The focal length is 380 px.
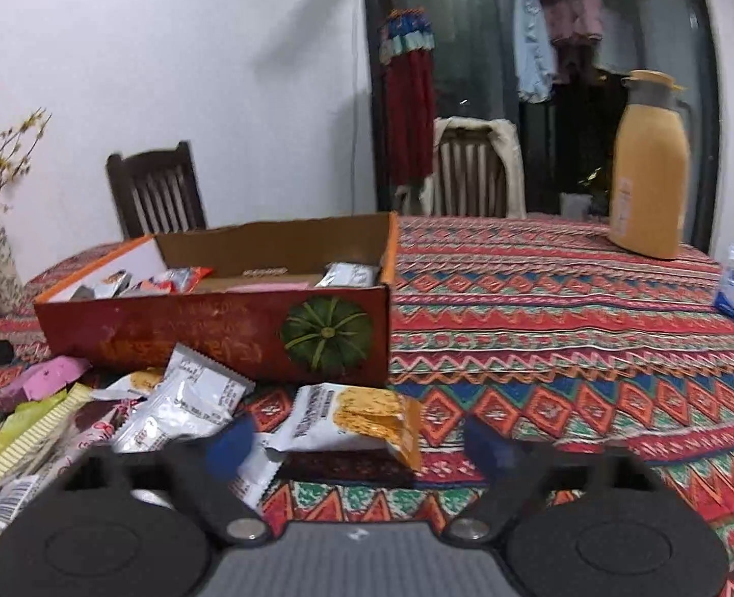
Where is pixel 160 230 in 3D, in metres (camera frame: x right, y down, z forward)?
(-0.639, -0.222, 1.044)

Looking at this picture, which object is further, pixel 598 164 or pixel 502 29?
pixel 598 164

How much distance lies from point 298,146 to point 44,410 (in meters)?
1.913

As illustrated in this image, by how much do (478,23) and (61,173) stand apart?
80.71 inches

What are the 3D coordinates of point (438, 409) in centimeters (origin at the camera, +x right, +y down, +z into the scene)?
(4.5, 6.9, 22.8)

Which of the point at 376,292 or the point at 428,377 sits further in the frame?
the point at 428,377

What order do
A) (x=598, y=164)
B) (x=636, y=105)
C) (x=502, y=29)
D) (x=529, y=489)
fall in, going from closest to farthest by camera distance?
(x=529, y=489)
(x=636, y=105)
(x=502, y=29)
(x=598, y=164)

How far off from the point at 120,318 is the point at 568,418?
31.7cm

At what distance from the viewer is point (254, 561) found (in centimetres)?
4.4

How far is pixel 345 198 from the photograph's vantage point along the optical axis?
6.516 ft

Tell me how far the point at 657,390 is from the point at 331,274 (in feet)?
1.066

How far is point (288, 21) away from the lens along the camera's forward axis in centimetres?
158.8

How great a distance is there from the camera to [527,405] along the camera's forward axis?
222 millimetres

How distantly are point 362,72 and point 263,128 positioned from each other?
598 mm

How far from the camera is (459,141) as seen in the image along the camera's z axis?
5.034 feet

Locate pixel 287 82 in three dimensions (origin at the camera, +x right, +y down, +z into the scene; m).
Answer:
(-0.408, -1.138, 1.731)

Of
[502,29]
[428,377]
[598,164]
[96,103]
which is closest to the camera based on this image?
[428,377]

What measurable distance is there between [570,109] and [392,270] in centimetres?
366.4

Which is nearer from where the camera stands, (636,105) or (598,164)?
(636,105)

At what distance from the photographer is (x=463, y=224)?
0.649 meters

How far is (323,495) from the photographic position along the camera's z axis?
6.78 inches

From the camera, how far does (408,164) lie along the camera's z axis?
4.965 feet

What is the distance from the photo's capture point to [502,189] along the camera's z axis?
1567 millimetres
